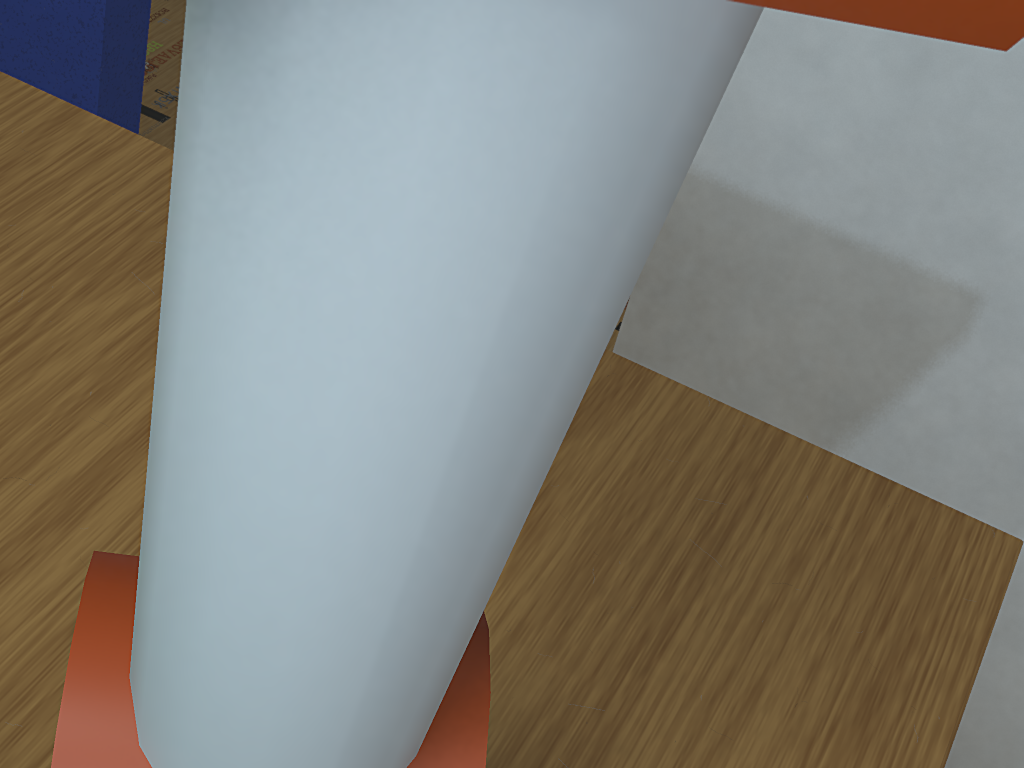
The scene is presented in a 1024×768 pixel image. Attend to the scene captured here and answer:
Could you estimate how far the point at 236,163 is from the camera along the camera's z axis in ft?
0.73

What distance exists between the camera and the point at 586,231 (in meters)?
0.22

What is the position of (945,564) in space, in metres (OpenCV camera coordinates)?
(0.203, 0.084, 0.838)

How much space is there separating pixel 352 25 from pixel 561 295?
56mm

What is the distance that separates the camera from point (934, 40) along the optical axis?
4.195 ft

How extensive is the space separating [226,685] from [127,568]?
0.11 metres

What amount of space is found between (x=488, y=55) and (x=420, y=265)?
3.8 cm

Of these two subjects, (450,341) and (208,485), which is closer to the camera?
(450,341)

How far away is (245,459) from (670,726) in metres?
0.48

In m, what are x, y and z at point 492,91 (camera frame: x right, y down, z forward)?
(-0.002, -0.032, 0.194)

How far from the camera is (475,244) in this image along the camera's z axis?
21.7 cm

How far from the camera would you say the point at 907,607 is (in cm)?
80.9

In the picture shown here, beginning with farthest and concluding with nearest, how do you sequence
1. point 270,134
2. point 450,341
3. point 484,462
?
point 484,462 → point 450,341 → point 270,134

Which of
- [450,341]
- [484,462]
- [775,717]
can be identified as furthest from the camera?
[775,717]

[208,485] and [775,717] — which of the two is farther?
[775,717]

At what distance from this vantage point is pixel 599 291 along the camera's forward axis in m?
0.24

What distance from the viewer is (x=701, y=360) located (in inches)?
59.25

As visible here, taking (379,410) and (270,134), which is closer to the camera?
(270,134)

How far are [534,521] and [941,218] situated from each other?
0.66 meters

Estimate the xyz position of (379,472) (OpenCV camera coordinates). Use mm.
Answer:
(-20, 13, 264)

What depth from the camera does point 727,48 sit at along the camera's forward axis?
8.22 inches

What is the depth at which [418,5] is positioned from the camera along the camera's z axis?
7.29 inches

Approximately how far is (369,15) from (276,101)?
0.077 ft
